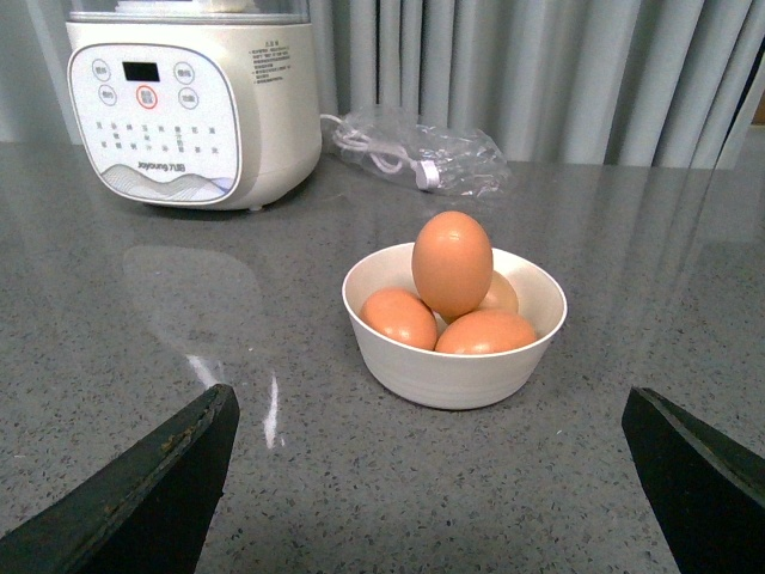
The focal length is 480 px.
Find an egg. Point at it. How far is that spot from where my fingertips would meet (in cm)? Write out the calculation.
Where the fingertips would meet: at (420, 400), depth ≈ 10.0 cm
Egg: at (452, 257), depth ≈ 23.3 cm
Forward = object depth - fingertip depth = 23.3 - 10.0 = 13.3 cm
Right of the fingertips ≈ 2.6 cm
Down from the fingertips ≈ -4.0 cm
Straight-line distance = √(forward² + right² + down²) = √(13.3² + 2.6² + (-4.0)²) = 14.1 cm
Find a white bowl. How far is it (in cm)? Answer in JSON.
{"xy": [428, 377], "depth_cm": 22.3}
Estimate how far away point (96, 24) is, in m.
0.375
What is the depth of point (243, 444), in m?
0.223
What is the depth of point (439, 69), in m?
0.601
